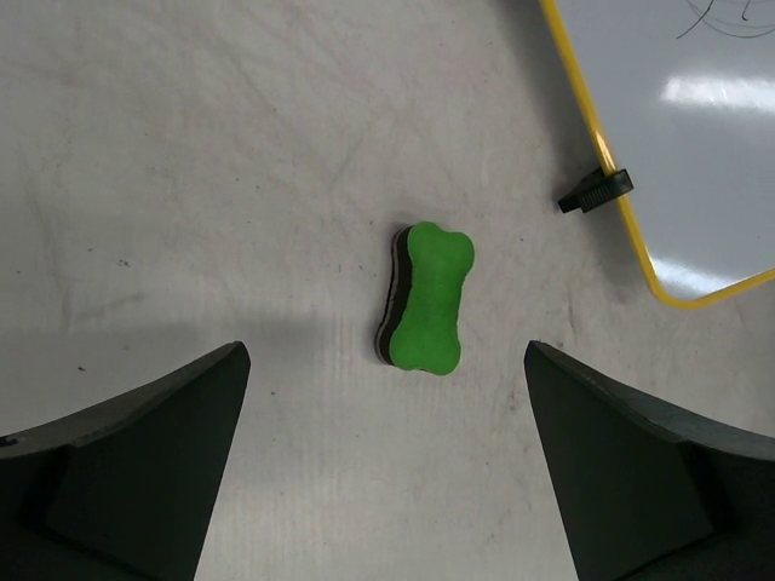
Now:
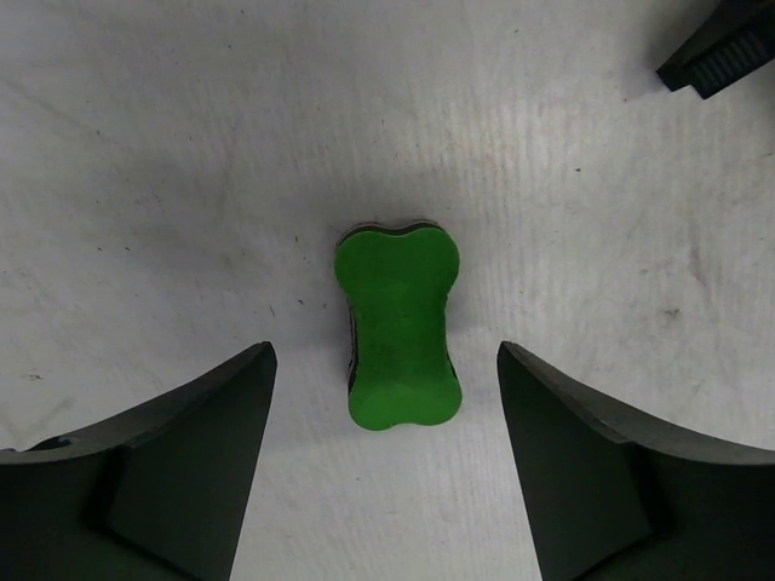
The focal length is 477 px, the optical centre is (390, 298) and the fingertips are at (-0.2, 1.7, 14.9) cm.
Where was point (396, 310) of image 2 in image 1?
[436, 277]
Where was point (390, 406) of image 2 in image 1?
[417, 350]
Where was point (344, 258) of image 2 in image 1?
[416, 232]
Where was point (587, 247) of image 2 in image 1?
[522, 288]
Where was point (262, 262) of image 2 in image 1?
[344, 230]
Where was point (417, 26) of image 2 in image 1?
[460, 136]
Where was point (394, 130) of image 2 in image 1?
[439, 182]
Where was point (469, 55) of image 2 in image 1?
[480, 160]
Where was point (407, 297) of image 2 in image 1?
[444, 271]
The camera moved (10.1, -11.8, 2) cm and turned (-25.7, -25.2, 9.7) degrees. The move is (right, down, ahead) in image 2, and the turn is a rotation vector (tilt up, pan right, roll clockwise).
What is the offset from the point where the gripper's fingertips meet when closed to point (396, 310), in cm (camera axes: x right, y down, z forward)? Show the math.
Same point in image 1: (436, 277)
Lens distortion: small
Corrected for the turn = (436, 277) rotated by (25.7, 25.2, -9.7) degrees = (675, -19)
Disparity in y = -19 - 310 = -329 px
Pixels from centre = -19 - 298 = -317 px
Depth = (focal length * move down - pixels from centre * move ahead) / disparity = (477 * (-11.8) - (-317) * 2) / (-329) = (-5628.6 - (-634)) / (-329) = -4994.6 / (-329) = 15.2 cm
Right of the camera = (x - centre x) * depth / focal length = (396 - 390) * 15.2 / 477 = 0.2 cm
Down from the camera = (y - centre y) * depth / focal length = (310 - 298) * 15.2 / 477 = 0.4 cm
From the fingertips = (right, down, depth) - fingertips = (0.2, 0.4, 15.2) - (-0.2, 1.7, 14.9) = (0.4, -1.3, 0.3) cm
Between the fingers? maybe
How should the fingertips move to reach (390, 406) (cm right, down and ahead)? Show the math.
Same point in image 1: (417, 350)
Lens distortion: small
Corrected for the turn = (417, 350) rotated by (25.7, 25.2, -9.7) degrees = (650, 90)
Disparity in y = 90 - 406 = -316 px
Pixels from centre = 90 - 298 = -208 px
Depth = (focal length * move down - pixels from centre * move ahead) / disparity = (477 * (-11.8) - (-208) * 2) / (-316) = (-5628.6 - (-416)) / (-316) = -5212.6 / (-316) = 16.5 cm
Right of the camera = (x - centre x) * depth / focal length = (390 - 390) * 16.5 / 477 = 0.0 cm
Down from the camera = (y - centre y) * depth / focal length = (406 - 298) * 16.5 / 477 = 3.7 cm
From the fingertips = (right, down, depth) - fingertips = (0.0, 3.7, 16.5) - (-0.2, 1.7, 14.9) = (0.2, 2.0, 1.6) cm
Between the fingers? no
